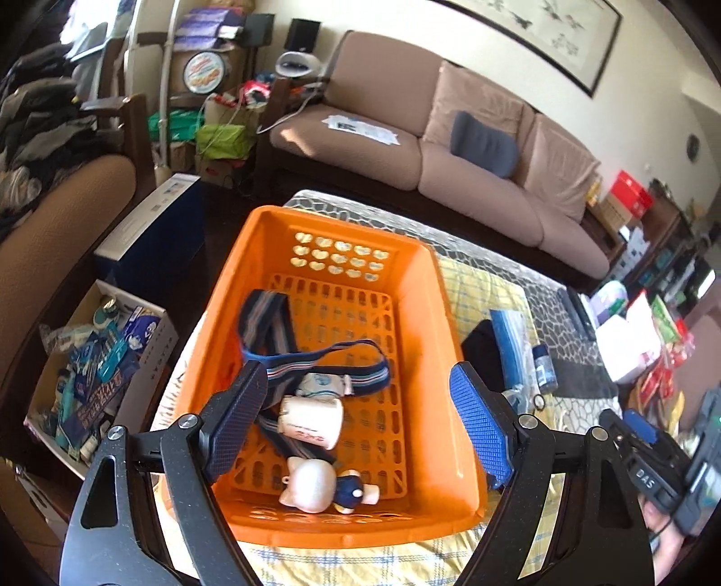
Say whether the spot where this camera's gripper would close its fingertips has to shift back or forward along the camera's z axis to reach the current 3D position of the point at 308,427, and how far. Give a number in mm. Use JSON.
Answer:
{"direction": "forward", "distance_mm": 72}

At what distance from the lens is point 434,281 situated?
1.070 ft

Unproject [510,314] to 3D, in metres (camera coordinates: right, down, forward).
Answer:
(0.259, 0.041, 0.424)

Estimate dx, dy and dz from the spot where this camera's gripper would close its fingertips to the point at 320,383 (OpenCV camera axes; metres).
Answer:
(-0.035, 0.052, 0.117)

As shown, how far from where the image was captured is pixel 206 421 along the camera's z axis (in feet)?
0.238

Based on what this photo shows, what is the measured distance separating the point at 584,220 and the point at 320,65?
1805mm

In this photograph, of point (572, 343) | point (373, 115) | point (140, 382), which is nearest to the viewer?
point (140, 382)

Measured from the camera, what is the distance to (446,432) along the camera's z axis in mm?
223

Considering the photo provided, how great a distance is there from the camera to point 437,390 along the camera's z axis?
0.841 ft

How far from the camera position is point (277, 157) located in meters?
1.008

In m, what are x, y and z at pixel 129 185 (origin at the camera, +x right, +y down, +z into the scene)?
(-0.602, -0.278, 0.508)

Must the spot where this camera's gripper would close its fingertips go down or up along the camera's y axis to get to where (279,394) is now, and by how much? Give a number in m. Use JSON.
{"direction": "down", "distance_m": 0.058}

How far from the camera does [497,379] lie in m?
0.358

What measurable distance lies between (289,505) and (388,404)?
0.500ft

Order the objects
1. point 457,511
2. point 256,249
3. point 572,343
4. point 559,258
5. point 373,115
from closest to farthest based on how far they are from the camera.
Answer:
point 457,511 → point 256,249 → point 572,343 → point 559,258 → point 373,115

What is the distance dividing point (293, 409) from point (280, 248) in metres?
0.219

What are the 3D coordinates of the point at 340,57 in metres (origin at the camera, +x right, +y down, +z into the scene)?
(-0.096, -1.281, 1.129)

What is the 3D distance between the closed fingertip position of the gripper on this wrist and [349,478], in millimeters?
134

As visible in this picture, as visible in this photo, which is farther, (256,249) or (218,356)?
(256,249)

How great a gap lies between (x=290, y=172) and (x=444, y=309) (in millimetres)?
1000

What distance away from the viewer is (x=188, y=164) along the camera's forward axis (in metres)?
1.148

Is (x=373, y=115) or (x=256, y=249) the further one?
(x=373, y=115)

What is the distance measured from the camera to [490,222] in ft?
3.428

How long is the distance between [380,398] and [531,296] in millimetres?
493

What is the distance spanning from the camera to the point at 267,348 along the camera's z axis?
0.279 m

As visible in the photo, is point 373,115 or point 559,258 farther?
point 373,115

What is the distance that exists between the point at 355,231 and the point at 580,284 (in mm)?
1525
